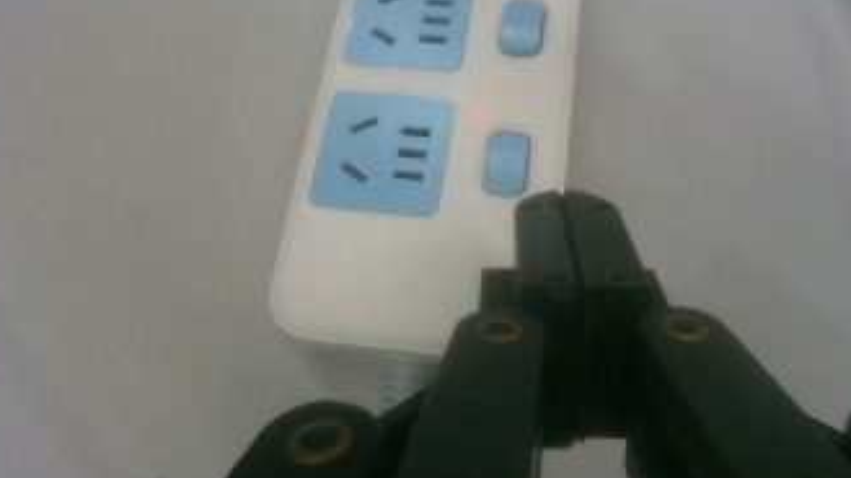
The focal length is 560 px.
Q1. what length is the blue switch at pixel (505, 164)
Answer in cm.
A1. I'd put the blue switch at pixel (505, 164) at 1.8 cm.

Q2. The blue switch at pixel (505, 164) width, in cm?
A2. About 1.1 cm across.

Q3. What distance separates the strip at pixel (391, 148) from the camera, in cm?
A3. That's 14.9 cm.

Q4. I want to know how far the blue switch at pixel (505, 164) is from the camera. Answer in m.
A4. Its depth is about 0.147 m.

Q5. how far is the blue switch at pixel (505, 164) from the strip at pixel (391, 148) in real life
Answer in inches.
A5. Straight line: 1.2 in.

